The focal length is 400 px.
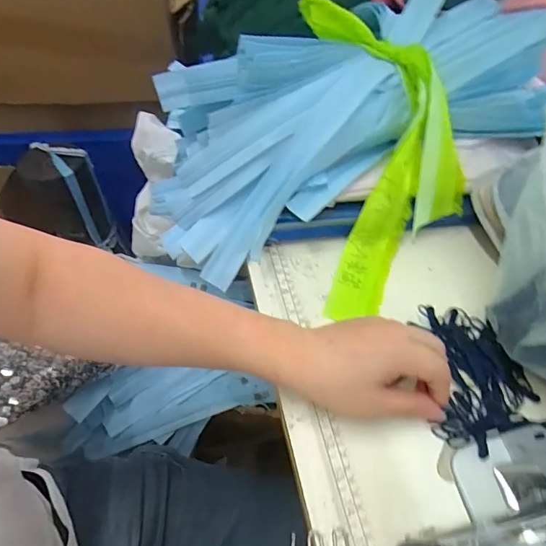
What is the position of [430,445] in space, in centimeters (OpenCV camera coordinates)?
(13.4, 14.7, 32.3)

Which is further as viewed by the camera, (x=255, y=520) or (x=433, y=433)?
(x=255, y=520)

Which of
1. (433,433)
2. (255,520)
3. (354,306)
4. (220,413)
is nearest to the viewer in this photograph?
(433,433)

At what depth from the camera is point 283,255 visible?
456mm

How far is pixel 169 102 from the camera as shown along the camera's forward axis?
43.9 centimetres

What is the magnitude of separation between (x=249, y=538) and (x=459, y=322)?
342 mm

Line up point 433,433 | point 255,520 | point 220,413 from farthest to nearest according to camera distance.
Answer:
point 220,413
point 255,520
point 433,433

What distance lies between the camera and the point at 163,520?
432mm

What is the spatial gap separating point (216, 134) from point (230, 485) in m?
0.40

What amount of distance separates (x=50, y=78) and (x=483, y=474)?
974 millimetres

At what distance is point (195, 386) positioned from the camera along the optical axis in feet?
2.02

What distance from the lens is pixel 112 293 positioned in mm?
307

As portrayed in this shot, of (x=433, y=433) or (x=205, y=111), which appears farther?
(x=205, y=111)

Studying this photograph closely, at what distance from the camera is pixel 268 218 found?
1.402 feet

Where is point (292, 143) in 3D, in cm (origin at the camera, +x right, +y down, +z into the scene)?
(2.0, -12.6, 40.9)

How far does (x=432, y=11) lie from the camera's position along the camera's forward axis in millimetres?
462

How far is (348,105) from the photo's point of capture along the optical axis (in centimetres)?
41.4

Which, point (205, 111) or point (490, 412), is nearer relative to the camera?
point (490, 412)

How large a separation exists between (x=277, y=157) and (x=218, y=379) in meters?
0.37

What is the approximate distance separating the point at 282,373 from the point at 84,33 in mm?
814

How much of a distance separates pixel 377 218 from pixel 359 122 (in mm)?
100

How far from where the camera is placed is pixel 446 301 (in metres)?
0.42

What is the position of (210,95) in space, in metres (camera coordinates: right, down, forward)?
(-0.062, -0.176, 0.427)
